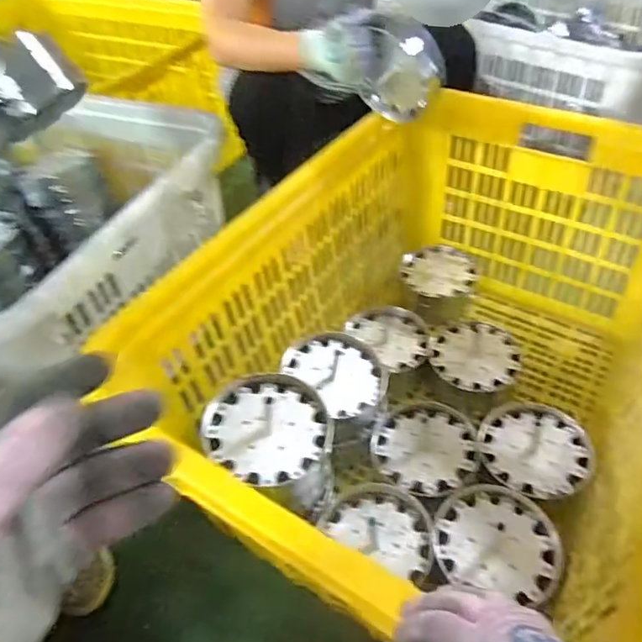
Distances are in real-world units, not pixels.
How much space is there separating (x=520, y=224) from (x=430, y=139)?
248 mm

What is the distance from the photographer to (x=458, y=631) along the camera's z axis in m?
0.299

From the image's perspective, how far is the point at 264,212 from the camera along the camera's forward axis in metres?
0.728

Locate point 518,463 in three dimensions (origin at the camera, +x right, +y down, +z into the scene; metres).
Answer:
(0.297, 0.214, 0.782)

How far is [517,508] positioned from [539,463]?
79 millimetres

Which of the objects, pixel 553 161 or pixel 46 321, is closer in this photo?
pixel 46 321

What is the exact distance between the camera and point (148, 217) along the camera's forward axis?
79.5 centimetres

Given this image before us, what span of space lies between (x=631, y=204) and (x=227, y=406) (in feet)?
2.474

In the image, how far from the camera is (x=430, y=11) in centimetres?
171.7

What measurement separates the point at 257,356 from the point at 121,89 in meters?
0.753

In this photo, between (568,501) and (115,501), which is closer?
(115,501)

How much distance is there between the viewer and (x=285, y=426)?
69.8 centimetres

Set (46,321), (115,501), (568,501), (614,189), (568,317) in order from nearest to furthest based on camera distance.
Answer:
(115,501) → (46,321) → (568,501) → (614,189) → (568,317)

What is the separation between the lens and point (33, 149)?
1.087 meters

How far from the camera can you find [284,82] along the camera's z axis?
3.434 ft

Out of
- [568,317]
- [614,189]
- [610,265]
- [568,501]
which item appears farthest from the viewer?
[568,317]

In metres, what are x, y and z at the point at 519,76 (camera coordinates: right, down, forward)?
(0.489, -0.603, 1.238)

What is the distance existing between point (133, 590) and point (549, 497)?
0.577m

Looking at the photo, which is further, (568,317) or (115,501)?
(568,317)

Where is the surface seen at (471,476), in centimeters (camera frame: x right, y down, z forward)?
(22.2, 22.7, 76.6)

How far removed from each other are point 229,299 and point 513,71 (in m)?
0.987

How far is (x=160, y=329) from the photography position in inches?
25.03

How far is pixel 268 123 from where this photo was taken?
3.638 ft
